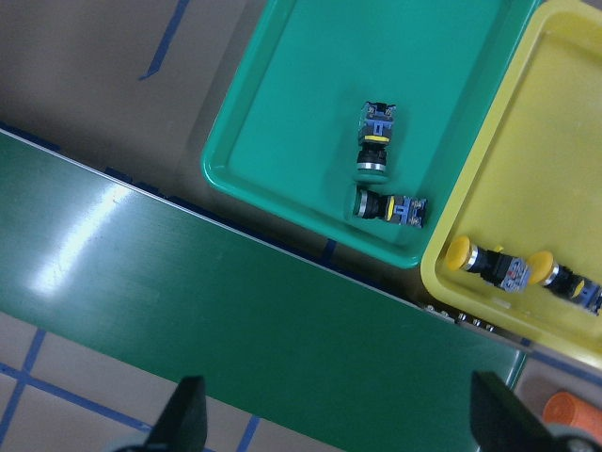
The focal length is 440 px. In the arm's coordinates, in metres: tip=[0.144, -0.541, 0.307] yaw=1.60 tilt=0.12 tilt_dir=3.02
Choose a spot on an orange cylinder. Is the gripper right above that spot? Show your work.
Orange cylinder: at (565, 409)
Spot straight below the gripper: (312, 292)
Offset right in the image ~ 0.271 m
Offset up in the image ~ -0.140 m
Image right, in the arm's axes = (cos(yaw), sin(yaw)) = (cos(1.60), sin(1.60)) = (-0.029, 1.000)
Image up, in the arm's axes = (-sin(yaw), cos(yaw)) = (-1.000, -0.029)
Move = offset right * image right + offset up * image up = 0.271 * (-0.029, 1.000) + (-0.140) * (-1.000, -0.029) = (0.132, 0.275) m
Goal = tip + move = (0.144, -0.541) + (0.132, 0.275) = (0.276, -0.266) m
Distance to move = sqrt(0.132**2 + 0.275**2) = 0.305 m
Lined up (within 0.02 m)? 0.305 >= 0.02, so no
